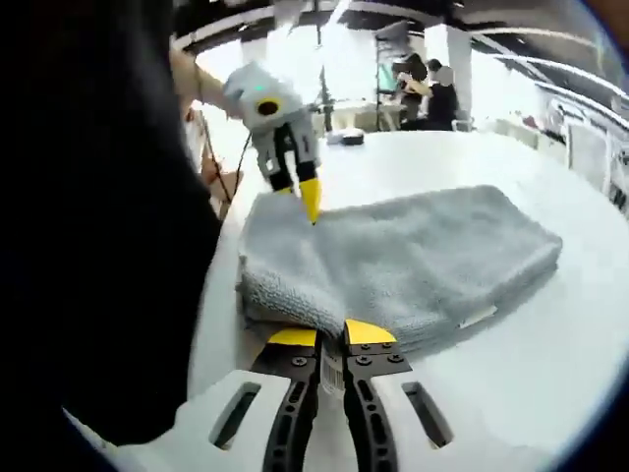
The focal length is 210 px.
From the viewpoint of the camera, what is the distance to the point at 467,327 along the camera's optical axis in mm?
113

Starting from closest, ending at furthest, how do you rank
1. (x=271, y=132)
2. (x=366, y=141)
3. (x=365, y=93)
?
(x=271, y=132) → (x=366, y=141) → (x=365, y=93)

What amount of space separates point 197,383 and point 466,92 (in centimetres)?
473.0

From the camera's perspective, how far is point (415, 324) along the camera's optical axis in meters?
0.114

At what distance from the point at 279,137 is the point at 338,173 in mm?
157

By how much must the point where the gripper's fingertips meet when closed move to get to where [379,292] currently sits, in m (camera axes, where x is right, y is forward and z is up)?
(0.027, 0.014, 0.009)

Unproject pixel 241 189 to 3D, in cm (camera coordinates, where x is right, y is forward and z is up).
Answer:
(-16.4, 37.4, 7.6)

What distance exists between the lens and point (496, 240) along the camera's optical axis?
16.1 centimetres

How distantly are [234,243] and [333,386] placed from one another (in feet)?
0.662

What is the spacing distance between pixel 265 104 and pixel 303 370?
21.9 cm

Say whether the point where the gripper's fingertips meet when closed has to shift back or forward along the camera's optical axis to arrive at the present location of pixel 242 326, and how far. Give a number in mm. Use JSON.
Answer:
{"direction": "forward", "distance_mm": 22}

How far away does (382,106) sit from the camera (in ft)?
5.840

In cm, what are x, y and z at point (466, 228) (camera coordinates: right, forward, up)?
(14.9, 18.5, 0.0)

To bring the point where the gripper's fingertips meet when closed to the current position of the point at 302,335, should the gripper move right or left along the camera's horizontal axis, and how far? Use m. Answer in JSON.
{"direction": "left", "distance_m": 0.022}

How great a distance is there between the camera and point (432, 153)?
0.424 meters

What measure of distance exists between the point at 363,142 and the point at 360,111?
1612 mm

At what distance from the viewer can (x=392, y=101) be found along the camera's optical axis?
1.864 metres

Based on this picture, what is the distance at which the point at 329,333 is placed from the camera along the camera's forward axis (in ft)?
0.312

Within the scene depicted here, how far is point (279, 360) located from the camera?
6.9cm

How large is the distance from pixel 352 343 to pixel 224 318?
0.426ft

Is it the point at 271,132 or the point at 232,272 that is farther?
the point at 271,132

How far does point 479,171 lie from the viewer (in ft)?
1.088

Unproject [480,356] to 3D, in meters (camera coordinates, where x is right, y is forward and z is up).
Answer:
(0.106, 0.093, -0.088)

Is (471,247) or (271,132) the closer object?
(471,247)

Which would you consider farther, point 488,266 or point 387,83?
point 387,83

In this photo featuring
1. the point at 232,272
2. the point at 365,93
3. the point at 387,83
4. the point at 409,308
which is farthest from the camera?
the point at 365,93

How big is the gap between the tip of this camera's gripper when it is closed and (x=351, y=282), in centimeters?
3.0
